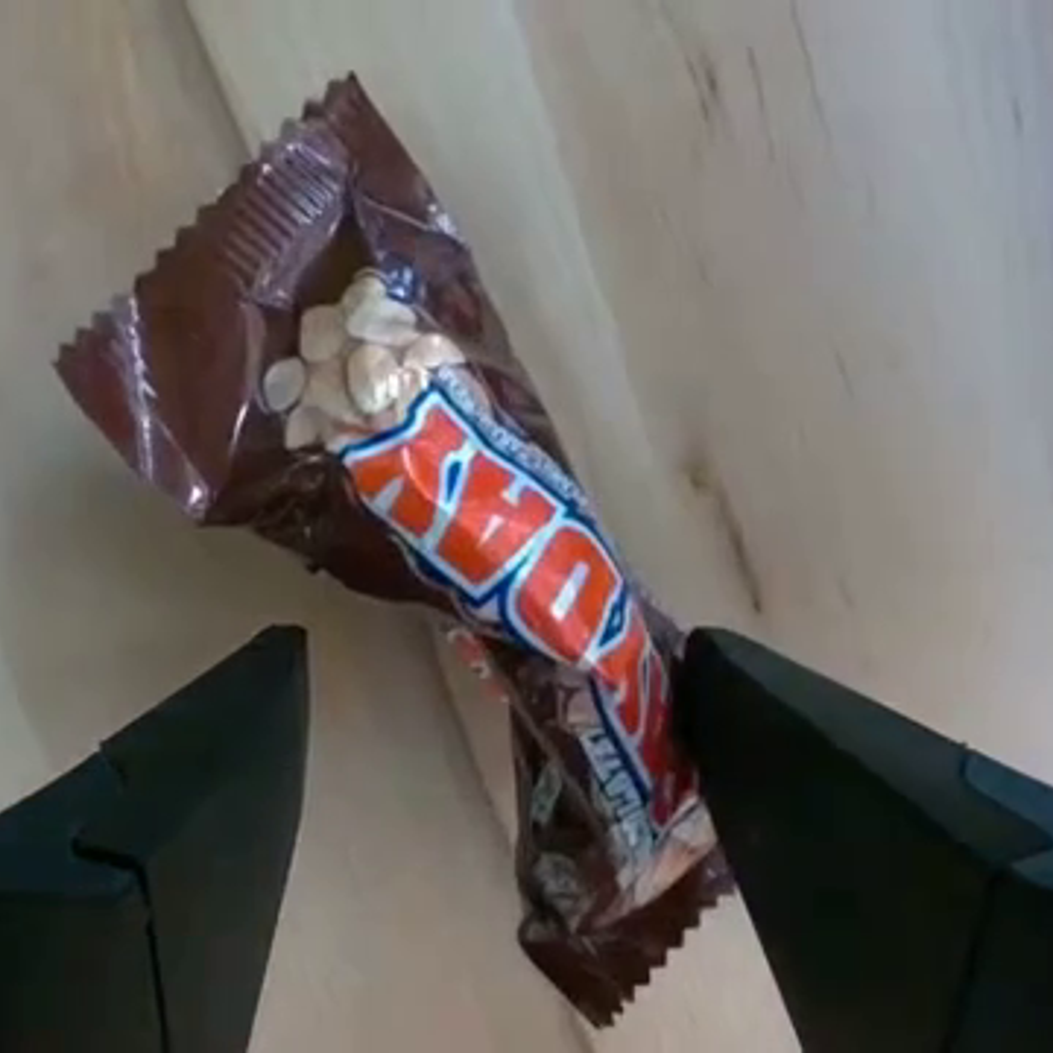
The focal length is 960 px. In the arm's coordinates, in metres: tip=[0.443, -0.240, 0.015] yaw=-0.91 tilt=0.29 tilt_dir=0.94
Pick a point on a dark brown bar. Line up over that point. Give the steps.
Dark brown bar: at (440, 557)
Where the gripper would land: (527, 683)
Gap right in the image ≈ -0.009 m
Gap up in the image ≈ 0.017 m
Image right, in the arm's axes = (cos(yaw), sin(yaw)) = (cos(-0.91), sin(-0.91)) = (0.614, -0.790)
Image up, in the arm's axes = (-sin(yaw), cos(yaw)) = (0.790, 0.614)
Move = gap right · image right + gap up · image up = -0.009 · (0.614, -0.790) + 0.017 · (0.790, 0.614) = (0.008, 0.018) m
Goal = tip + move = (0.443, -0.240) + (0.008, 0.018) = (0.451, -0.222) m
Distance to move = √(0.008² + 0.018²) = 0.01970 m
Already lined up (within 0.02 m)? 0.01970 < 0.02, so yes
